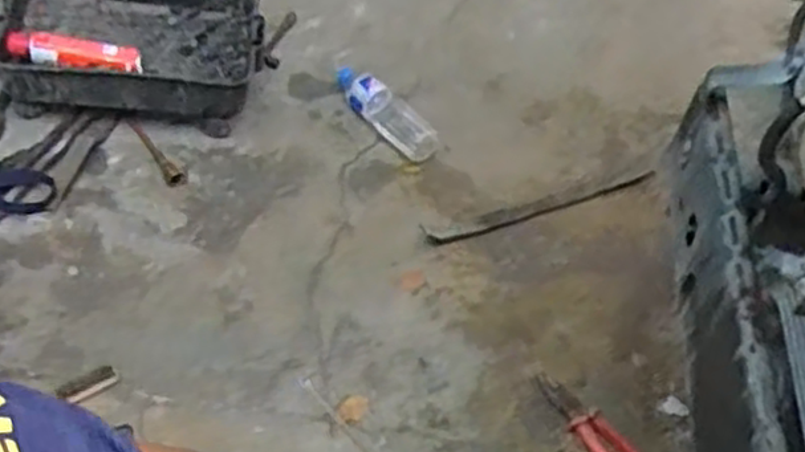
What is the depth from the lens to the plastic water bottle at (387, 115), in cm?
148.9
